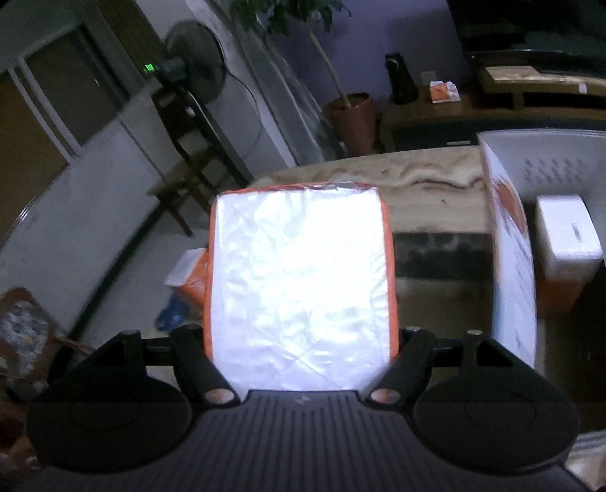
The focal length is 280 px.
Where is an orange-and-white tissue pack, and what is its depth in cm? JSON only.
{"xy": [299, 288], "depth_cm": 9.1}
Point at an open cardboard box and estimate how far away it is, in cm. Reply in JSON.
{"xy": [511, 273], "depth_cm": 18.6}
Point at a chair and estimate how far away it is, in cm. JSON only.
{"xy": [182, 182], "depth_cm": 145.0}
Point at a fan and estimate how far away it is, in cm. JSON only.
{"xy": [193, 72], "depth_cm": 110.0}
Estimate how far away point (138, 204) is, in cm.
226.8
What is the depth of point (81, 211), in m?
1.833
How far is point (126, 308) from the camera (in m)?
1.675
